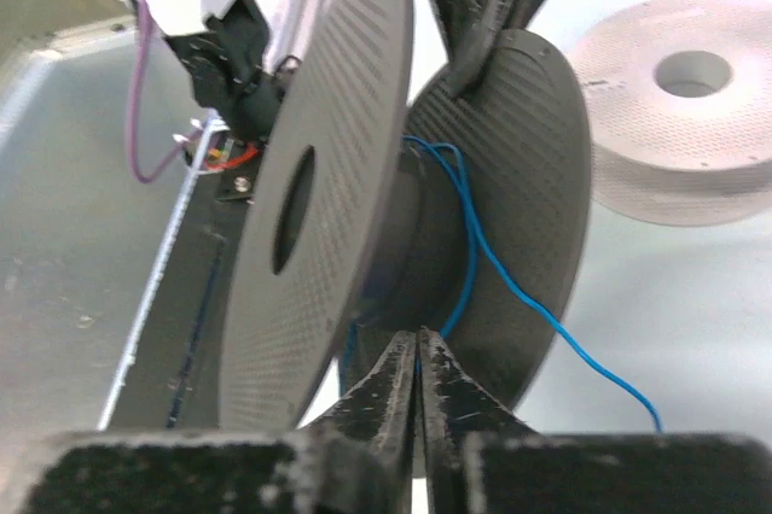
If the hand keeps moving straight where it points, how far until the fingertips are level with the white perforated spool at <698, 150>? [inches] 8.5 in or so.
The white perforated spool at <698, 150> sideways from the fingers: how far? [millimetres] About 193 mm to the right.
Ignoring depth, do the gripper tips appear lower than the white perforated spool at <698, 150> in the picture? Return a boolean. True.
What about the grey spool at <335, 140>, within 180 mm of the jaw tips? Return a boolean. true
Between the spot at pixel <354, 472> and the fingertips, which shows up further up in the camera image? In the camera image, the fingertips appear further up.
